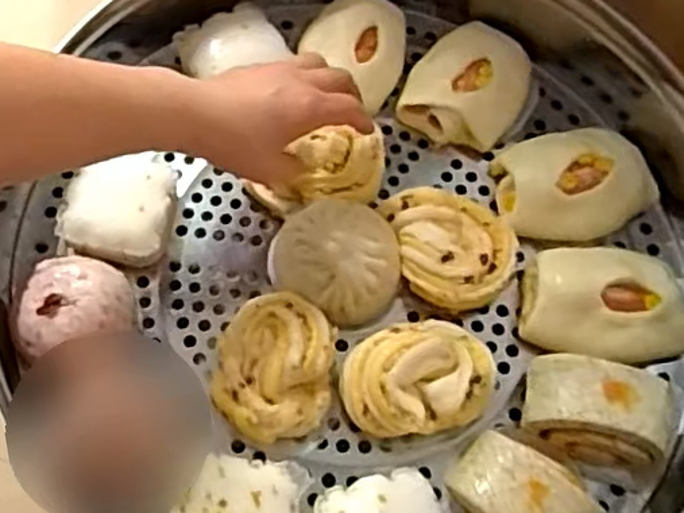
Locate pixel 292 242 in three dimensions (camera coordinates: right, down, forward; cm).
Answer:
(-3.7, -1.0, 56.9)

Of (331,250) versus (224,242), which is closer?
(331,250)

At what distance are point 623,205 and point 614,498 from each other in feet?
0.709

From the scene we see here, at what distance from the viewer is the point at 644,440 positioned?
55.2cm

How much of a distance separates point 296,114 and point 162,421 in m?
0.237

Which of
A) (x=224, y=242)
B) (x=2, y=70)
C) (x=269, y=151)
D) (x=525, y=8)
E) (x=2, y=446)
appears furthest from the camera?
(x=2, y=446)

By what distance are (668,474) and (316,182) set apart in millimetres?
318

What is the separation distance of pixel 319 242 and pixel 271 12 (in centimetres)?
26.2

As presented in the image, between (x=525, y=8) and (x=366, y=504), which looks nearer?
(x=366, y=504)

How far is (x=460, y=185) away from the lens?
0.672 meters

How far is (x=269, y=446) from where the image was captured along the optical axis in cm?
55.1

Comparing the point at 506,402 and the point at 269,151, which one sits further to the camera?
the point at 506,402

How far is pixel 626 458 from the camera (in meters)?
0.562

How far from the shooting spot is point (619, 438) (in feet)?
1.811

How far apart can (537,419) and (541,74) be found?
31.2cm

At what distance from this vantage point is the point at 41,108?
375 millimetres

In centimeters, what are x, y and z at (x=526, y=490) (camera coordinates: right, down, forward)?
(11.1, 14.5, 51.9)

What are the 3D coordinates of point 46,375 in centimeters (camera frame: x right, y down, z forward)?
(-21.6, 8.7, 56.1)

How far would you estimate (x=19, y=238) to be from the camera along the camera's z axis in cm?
60.0

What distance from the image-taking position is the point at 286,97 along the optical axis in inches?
19.88

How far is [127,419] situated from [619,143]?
42.8 cm

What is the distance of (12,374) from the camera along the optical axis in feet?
1.847

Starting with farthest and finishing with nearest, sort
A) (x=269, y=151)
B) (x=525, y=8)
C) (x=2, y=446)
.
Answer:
(x=2, y=446) > (x=525, y=8) > (x=269, y=151)
